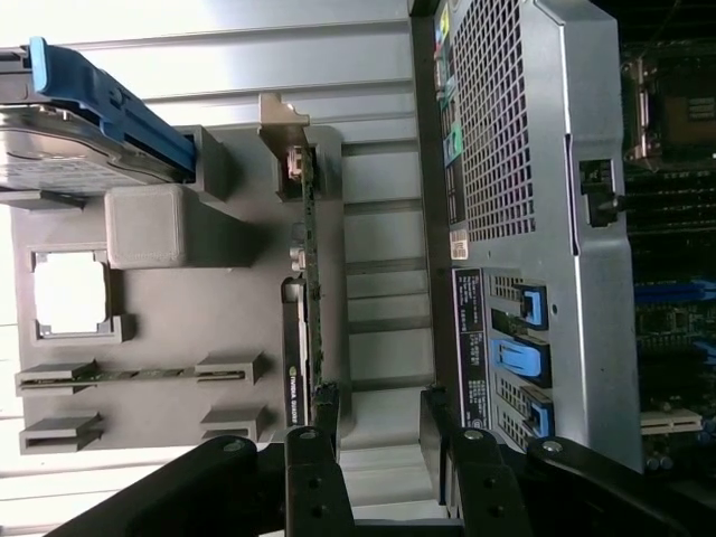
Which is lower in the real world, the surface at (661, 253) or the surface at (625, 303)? surface at (661, 253)
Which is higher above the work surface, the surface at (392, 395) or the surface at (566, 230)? surface at (566, 230)
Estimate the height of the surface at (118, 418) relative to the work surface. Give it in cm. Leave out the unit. 2.3
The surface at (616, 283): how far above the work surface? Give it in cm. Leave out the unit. 16.3
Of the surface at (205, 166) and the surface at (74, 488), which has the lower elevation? surface at (74, 488)
